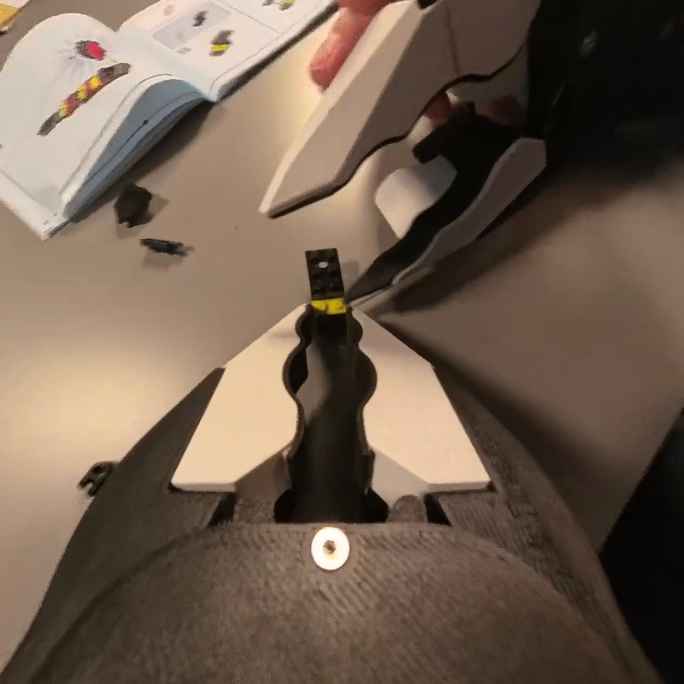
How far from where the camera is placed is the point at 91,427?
0.459 feet

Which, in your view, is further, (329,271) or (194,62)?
(194,62)

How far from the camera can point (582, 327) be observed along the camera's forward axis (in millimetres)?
154

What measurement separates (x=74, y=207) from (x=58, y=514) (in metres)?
0.158

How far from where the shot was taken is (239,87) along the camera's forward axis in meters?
0.200

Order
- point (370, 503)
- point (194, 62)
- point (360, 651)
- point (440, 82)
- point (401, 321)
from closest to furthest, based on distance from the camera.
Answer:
point (360, 651)
point (440, 82)
point (370, 503)
point (401, 321)
point (194, 62)

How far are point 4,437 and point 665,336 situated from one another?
1.040 ft

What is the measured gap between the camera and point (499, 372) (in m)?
0.148

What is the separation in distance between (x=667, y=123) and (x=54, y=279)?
1.201ft

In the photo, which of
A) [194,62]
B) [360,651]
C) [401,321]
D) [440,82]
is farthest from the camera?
[194,62]

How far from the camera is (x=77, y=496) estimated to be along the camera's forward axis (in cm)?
13.1

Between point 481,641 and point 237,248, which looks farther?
point 237,248

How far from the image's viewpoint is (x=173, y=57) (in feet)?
0.663

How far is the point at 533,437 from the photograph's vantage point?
0.457ft

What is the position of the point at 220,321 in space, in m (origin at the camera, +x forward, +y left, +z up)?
(0.155, 0.062, 0.011)

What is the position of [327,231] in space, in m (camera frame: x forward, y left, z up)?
(0.170, 0.008, 0.062)

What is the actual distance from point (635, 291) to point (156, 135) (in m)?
0.280

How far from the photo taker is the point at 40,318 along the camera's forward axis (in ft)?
0.508

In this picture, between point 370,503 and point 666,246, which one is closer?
point 370,503

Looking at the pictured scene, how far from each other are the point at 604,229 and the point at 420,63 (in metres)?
0.149

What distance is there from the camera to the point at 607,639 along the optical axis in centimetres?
4.6

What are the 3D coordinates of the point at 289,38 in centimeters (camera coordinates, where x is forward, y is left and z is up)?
(20.9, 3.7, 21.0)

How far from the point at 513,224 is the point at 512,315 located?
54mm
